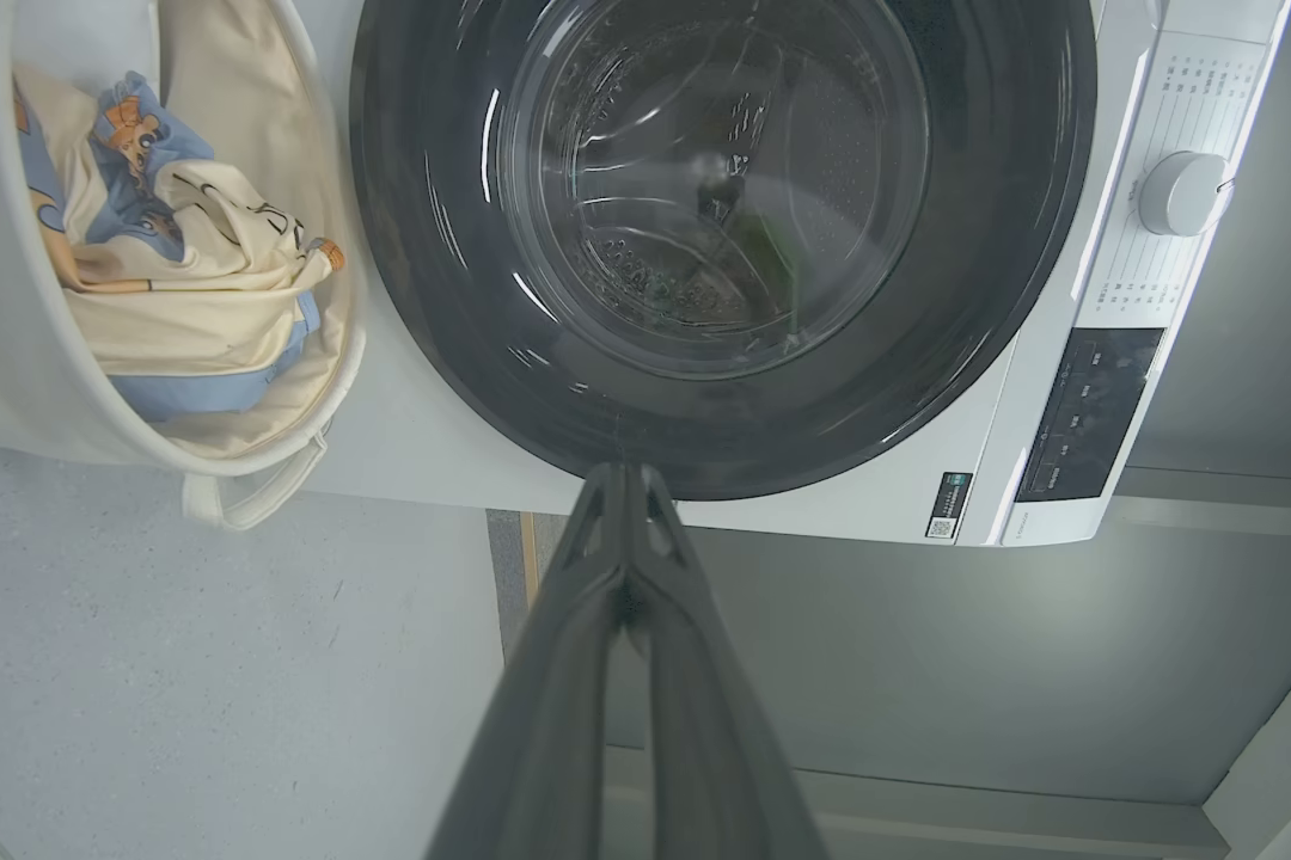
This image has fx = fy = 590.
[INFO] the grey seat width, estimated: Grey seat not found
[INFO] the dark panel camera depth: 0.466 m
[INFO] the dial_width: 0.054 m
